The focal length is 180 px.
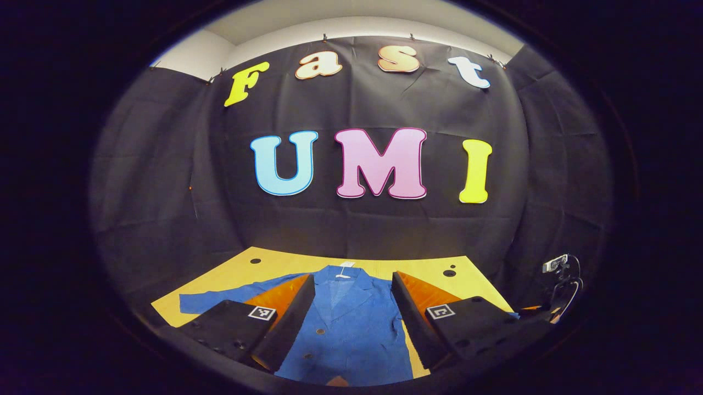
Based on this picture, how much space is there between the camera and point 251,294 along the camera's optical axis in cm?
45.3

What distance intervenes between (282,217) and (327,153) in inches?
15.57

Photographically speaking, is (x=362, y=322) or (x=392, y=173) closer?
(x=362, y=322)

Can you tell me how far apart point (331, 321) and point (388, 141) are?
698 millimetres

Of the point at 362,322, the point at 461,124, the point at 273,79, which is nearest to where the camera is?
the point at 362,322

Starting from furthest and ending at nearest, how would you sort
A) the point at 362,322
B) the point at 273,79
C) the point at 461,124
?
the point at 273,79
the point at 461,124
the point at 362,322

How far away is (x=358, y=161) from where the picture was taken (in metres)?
0.663

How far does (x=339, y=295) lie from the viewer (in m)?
0.478

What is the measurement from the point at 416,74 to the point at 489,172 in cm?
57.6

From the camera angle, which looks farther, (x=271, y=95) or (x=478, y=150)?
(x=271, y=95)

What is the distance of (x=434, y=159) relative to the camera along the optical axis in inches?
23.83

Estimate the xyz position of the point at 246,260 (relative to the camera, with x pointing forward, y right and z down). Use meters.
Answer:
(0.714, -0.512, 0.328)

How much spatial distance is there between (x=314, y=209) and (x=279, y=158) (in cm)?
30.9

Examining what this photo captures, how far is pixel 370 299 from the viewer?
444 mm

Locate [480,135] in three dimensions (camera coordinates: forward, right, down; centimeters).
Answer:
(53.3, 54.1, -31.7)

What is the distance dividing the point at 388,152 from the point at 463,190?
0.353 m

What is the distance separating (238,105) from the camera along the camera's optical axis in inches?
26.89

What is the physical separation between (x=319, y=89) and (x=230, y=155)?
59.7 cm

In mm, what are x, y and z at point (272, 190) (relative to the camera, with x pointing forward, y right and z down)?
(753, -360, -63)

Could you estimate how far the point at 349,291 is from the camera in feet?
1.636

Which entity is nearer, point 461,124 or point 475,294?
point 475,294

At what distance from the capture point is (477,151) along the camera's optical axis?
0.553 meters

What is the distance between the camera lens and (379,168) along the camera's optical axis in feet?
2.144
